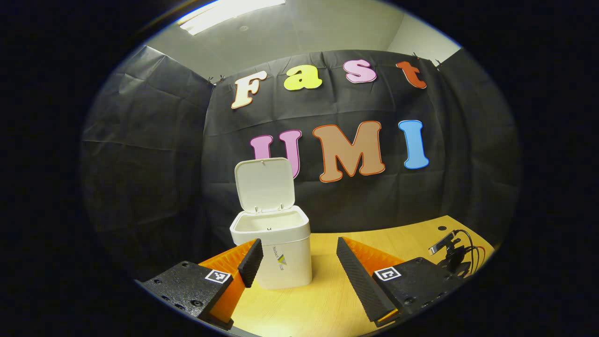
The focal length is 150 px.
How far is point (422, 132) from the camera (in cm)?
52.5
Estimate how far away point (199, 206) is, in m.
0.826
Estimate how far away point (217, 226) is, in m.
0.896
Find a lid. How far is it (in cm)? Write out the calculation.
Pixel: (263, 174)
Edges: (236, 188), (293, 182)
Size in the image = sqrt((293 - 236)^2 + (188 - 182)^2) = 57 px
True size: about 18.5 cm
Depth = focal length * true size / size in the image = 150 * 18.5 / 57 = 48.7 cm
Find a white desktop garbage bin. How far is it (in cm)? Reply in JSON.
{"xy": [271, 220], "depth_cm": 47.1}
